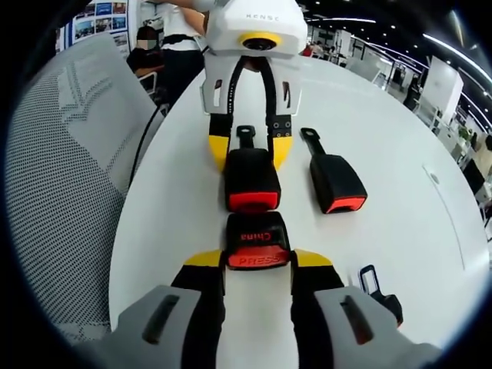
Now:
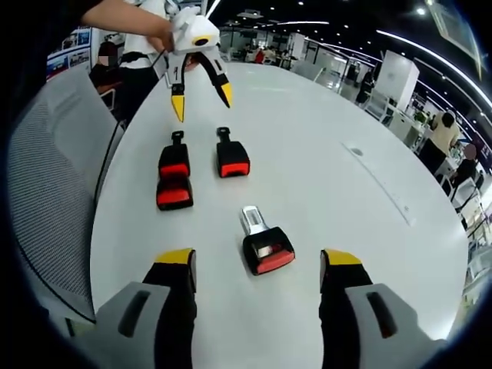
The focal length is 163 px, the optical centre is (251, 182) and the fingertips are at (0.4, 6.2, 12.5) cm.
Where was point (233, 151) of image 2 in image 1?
[342, 176]
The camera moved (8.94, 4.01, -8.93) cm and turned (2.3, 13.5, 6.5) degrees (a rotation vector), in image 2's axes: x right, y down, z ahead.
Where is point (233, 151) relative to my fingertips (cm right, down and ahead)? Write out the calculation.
Match in image 1: (342, 176)
Lens distortion: too large to triangulate
Depth ~ 26.4 cm
Right of the camera = (x - centre x) * depth / focal length = (233 - 251) * 26.4 / 163 = -2.9 cm
Down from the camera = (y - centre y) * depth / focal length = (151 - 182) * 26.4 / 163 = -5.0 cm
Offset = (right, down, depth) - fingertips = (-2.9, -5.0, 26.4) - (0.4, 6.2, 12.5) = (-3.3, -11.2, 13.9) cm
Between the fingers? no
